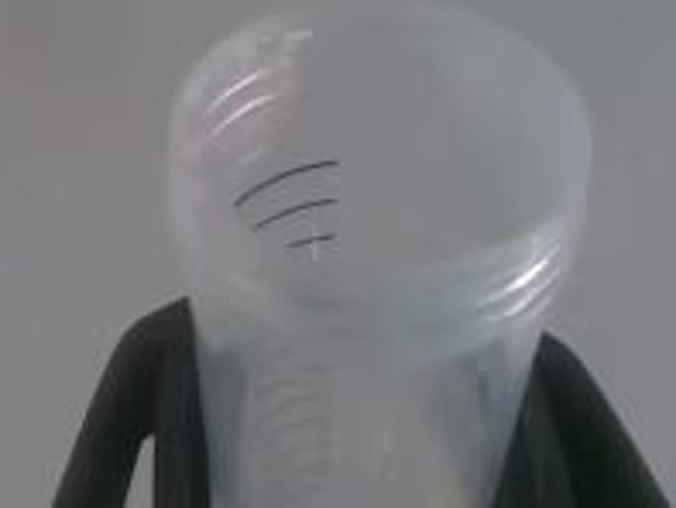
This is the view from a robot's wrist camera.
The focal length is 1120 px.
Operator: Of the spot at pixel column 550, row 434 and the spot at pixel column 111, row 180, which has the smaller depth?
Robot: the spot at pixel column 550, row 434
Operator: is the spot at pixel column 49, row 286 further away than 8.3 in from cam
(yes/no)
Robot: yes
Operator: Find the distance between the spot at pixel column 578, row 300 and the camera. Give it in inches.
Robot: 11.9 in
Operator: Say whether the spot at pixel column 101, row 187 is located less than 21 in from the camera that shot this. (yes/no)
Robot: yes
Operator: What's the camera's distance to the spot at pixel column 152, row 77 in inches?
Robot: 10.7 in
